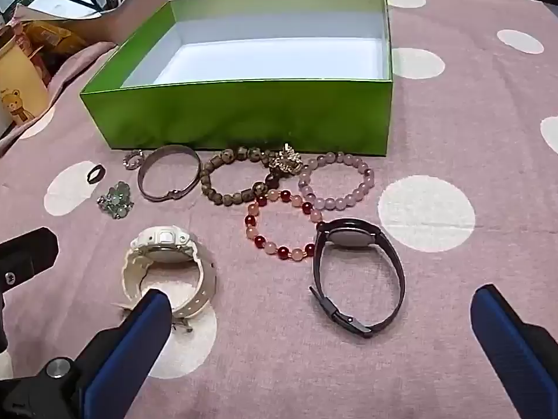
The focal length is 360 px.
Operator: Can you measure the cream watch near <171, 244> to the black watch near <349, 233>?
A. 11.4 cm
B. 6.8 cm
Robot: A. 11.4 cm
Operator: How far should the jaws open to grab the black watch near <349, 233>?
A. 11.9 cm
B. 8.4 cm
C. 5.9 cm
Robot: C. 5.9 cm
Operator: the depth at the black watch near <349, 233>?
A. 34.3 cm
B. 10.1 cm
C. 22.8 cm
D. 15.1 cm
Robot: C. 22.8 cm
Operator: From this vantage point, how far off is the cream watch near <171, 244>?
A. 71.5 cm
B. 20.9 cm
C. 38.7 cm
D. 11.3 cm
Robot: B. 20.9 cm
